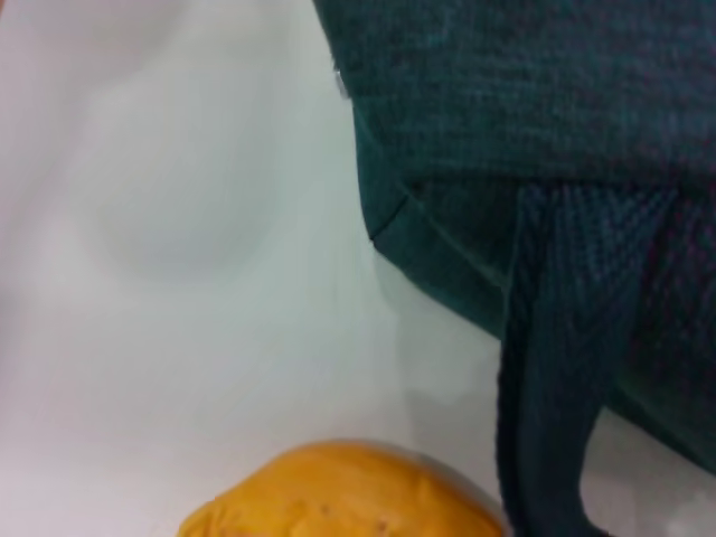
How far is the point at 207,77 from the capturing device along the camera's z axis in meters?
0.262

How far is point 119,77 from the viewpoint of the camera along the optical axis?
0.261 metres

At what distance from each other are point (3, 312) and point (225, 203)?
8.2cm

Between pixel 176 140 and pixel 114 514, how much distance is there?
131 mm

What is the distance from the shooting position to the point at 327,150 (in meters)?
0.251

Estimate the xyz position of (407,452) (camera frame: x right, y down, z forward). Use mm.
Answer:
(14, 58, 217)

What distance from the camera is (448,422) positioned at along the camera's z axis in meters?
0.221

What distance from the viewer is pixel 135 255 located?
237 millimetres

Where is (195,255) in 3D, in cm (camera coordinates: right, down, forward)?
(-6.0, -0.5, 23.8)

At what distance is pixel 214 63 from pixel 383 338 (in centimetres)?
12.7

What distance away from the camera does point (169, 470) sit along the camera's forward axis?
21.5cm

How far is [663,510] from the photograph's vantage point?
20.5 cm

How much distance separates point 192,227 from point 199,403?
6.3cm

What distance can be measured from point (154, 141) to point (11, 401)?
10.2cm

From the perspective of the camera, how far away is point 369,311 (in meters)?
0.232

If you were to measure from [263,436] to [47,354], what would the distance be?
0.076m

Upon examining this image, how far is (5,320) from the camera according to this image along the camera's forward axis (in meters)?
0.227

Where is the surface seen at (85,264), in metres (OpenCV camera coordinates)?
(-0.096, -0.002, 0.235)
